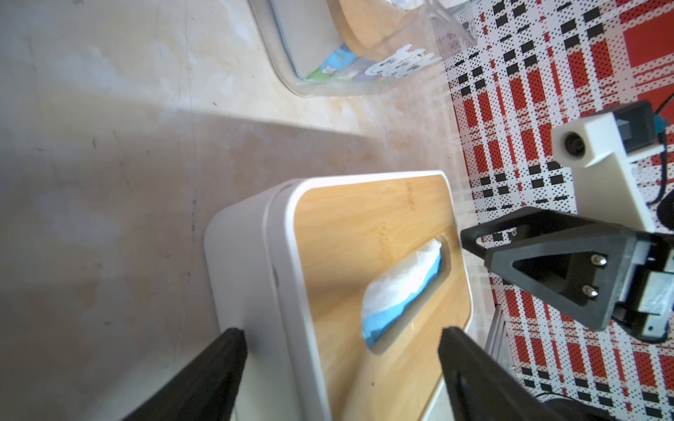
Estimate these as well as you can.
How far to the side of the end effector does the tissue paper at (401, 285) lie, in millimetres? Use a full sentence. Taken left-right from the claw, the tissue paper at (401, 285) is located 33 mm to the right.
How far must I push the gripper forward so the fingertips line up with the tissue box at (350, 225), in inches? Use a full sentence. Measured along the approach axis, the fingertips are short of the tissue box at (350, 225) by 1.0 in.
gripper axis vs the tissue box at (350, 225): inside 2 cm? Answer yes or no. No
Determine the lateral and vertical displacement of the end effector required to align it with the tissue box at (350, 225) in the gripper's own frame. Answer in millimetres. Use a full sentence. In the tool frame, pointing the fingers straight at the tissue box at (350, 225) calls for a shift of 4 mm to the right and 36 mm up.
